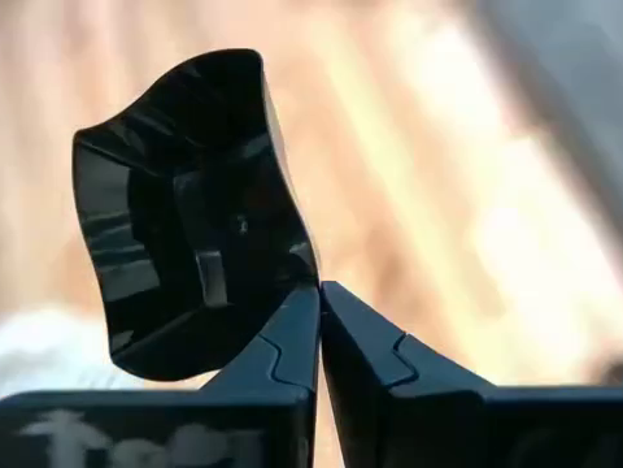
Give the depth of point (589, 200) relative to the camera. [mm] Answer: About 462mm.
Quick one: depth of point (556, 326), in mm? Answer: About 411mm.
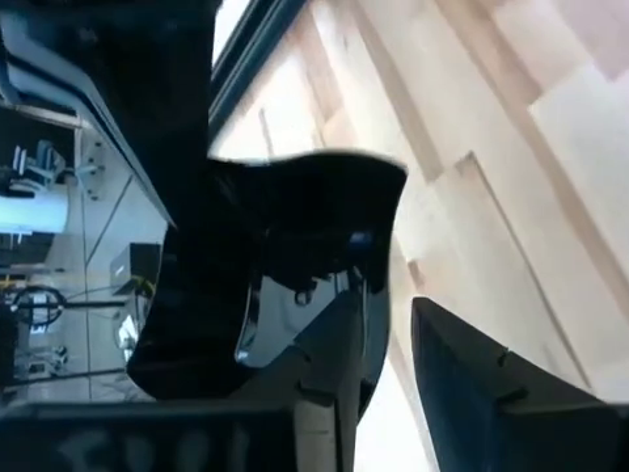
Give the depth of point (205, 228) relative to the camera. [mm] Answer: About 161mm.
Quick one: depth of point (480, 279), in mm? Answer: About 275mm.
